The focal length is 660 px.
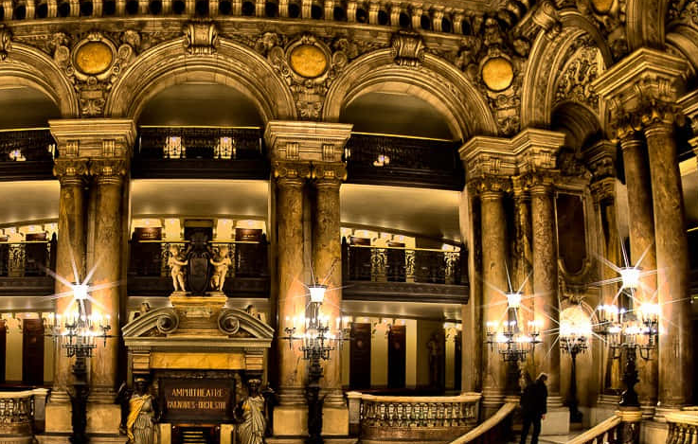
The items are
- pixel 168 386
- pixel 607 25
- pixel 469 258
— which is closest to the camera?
pixel 168 386

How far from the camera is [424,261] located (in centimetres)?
1932

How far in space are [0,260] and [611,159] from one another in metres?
15.5

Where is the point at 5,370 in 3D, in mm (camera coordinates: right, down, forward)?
(-11138, 4744, 19295)

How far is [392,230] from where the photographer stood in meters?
22.6

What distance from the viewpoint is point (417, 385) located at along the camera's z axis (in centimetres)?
2252

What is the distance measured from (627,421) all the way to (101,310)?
10.8 m

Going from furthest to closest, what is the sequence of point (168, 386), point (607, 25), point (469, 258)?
point (469, 258) → point (607, 25) → point (168, 386)

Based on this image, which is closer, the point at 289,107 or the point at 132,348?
the point at 132,348

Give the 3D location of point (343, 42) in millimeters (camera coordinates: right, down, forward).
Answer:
(-353, -4301, 17568)

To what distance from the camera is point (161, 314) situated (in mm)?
13195

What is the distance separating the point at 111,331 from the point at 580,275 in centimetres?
1140

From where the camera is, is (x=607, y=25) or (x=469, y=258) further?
(x=469, y=258)

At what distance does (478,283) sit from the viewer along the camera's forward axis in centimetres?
1774

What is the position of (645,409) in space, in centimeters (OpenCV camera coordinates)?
(510, 345, 1280)

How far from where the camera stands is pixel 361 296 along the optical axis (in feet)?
56.1

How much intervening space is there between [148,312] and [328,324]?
13.7 feet

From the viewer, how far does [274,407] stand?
1443cm

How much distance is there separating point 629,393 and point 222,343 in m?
7.66

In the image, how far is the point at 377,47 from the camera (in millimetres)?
17849

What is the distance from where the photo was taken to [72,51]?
16.0 metres

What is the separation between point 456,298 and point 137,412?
8937 millimetres

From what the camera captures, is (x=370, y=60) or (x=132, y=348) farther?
(x=370, y=60)
